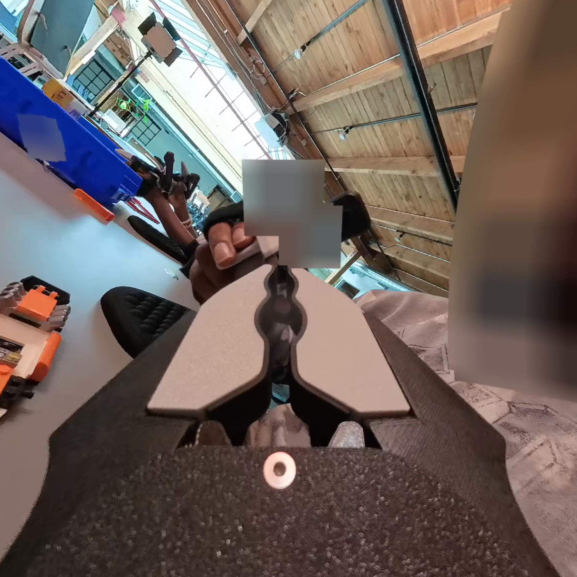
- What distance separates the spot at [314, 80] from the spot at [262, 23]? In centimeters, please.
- 107 cm
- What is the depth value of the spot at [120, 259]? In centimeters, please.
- 41 cm
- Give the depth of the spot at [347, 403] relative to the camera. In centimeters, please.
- 7 cm
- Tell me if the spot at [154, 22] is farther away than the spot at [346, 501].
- yes
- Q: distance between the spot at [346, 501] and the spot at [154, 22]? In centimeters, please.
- 352 cm
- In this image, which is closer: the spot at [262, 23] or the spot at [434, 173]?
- the spot at [434, 173]
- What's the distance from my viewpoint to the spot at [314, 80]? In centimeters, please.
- 405 cm
